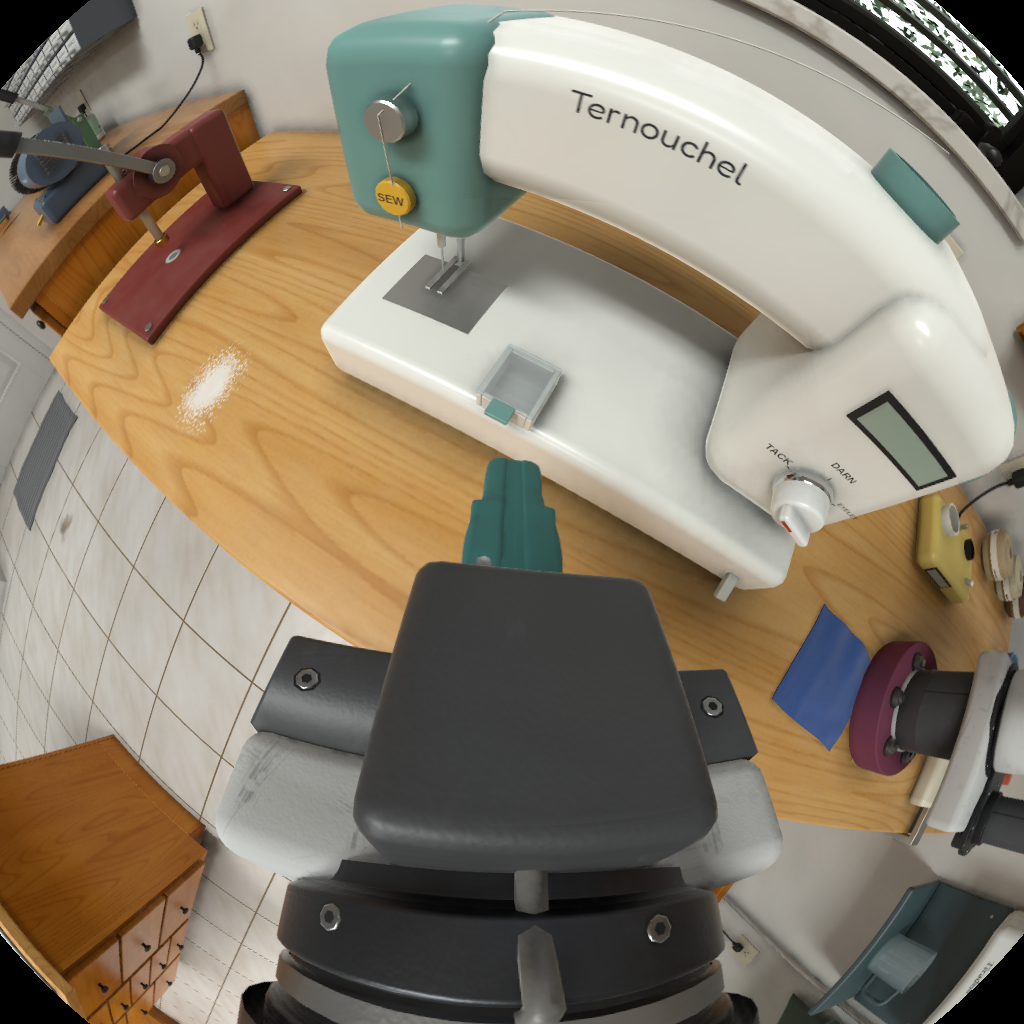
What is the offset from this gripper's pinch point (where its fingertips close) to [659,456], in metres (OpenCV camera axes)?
(0.102, -0.024, 0.095)

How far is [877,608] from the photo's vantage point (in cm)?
33.2

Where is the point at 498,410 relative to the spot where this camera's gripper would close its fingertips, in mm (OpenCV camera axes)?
(-8, -47, 69)

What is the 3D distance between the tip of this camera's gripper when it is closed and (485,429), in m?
0.12

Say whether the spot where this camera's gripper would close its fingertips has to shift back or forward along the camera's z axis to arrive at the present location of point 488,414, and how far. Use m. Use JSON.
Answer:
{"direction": "forward", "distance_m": 0.068}

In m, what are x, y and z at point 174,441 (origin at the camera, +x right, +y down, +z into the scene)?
(-0.344, -0.072, 0.301)

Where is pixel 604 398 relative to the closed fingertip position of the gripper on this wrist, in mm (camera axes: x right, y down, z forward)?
(65, -65, 101)

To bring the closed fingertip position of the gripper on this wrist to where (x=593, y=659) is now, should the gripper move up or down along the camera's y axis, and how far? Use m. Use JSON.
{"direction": "down", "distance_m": 0.030}

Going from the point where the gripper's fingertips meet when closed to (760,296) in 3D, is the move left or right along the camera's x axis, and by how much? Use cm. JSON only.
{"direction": "right", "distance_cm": 10.9}

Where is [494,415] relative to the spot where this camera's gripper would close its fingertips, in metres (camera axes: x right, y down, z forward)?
(-0.011, -0.044, 0.068)

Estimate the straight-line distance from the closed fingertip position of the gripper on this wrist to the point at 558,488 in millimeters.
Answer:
161

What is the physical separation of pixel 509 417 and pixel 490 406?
14 millimetres

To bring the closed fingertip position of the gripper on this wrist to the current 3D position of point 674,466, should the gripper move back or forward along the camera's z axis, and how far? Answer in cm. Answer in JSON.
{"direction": "forward", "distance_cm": 9.5}

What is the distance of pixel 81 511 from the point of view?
95.6 centimetres

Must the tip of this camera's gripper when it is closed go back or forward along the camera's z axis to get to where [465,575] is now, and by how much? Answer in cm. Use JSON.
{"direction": "back", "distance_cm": 12.0}

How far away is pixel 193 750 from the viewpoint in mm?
852

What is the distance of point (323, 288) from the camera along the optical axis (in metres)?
0.35

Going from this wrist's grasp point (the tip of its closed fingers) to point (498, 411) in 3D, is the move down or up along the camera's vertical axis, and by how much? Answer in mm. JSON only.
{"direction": "up", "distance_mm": 46}
